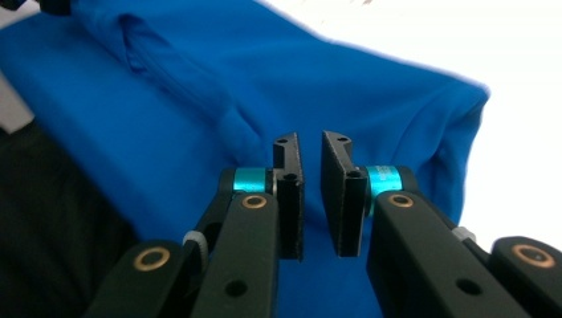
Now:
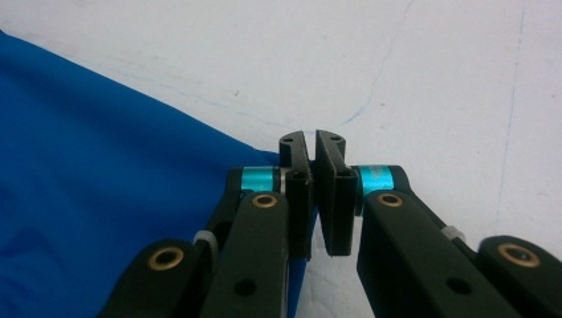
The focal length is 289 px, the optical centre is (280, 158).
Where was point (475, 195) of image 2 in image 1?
out of view
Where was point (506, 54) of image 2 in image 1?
out of view
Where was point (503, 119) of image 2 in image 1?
out of view
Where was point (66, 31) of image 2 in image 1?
out of view
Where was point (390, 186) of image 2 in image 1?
on the gripper
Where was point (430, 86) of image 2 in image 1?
out of view
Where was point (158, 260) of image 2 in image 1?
on the gripper
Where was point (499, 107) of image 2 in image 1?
out of view
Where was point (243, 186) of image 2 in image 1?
on the gripper
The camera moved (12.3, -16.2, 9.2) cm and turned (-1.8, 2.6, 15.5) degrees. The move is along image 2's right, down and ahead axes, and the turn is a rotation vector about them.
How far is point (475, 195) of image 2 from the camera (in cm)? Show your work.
In image 1: out of view, so can't triangulate
Depth ≈ 13.0 cm
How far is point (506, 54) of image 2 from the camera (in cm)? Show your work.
In image 1: out of view, so can't triangulate
Depth ≈ 17.4 cm
